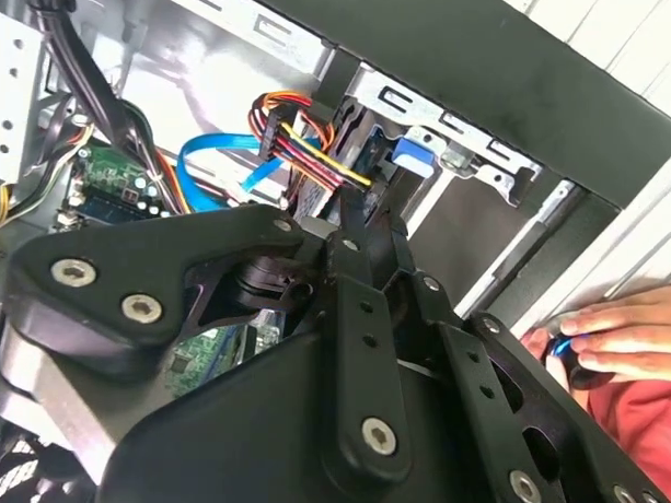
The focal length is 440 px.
Question: What is the distance between the camera and the surface at [573, 15], in m? A rough figure will do. Digits only.
Answer: 0.29

Question: In terms of depth, which comes first from the camera: the surface at [635, 8] or the surface at [547, 427]?
Answer: surface at [547, 427]

Question: Which is at a greater distance from the camera, the surface at [157, 269] or the surface at [278, 136]?
Answer: surface at [278, 136]

